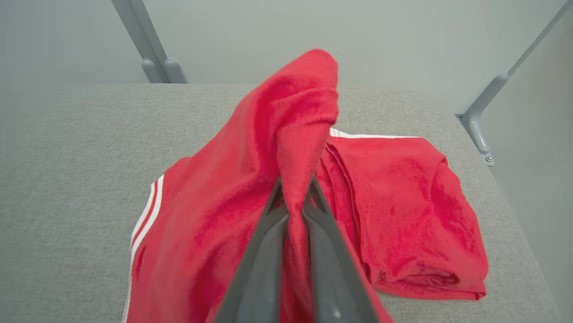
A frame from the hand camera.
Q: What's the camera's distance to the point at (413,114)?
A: Approximately 34.5 centimetres.
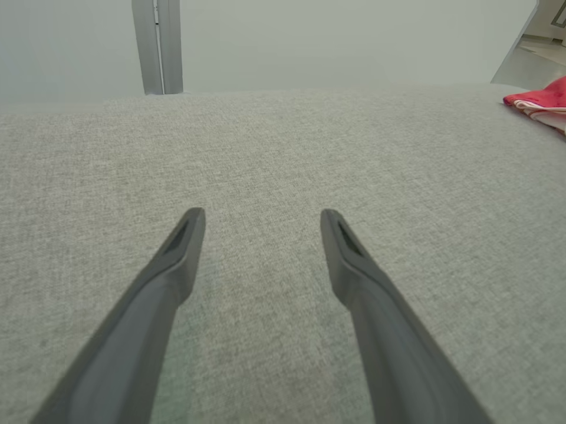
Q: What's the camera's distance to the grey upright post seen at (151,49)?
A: Approximately 46.9 centimetres.
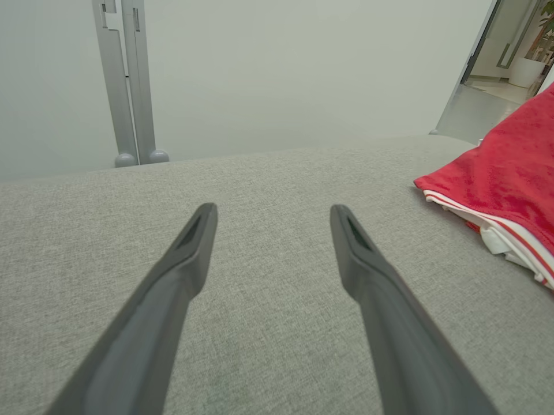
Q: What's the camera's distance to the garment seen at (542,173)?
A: Approximately 26.0 centimetres.
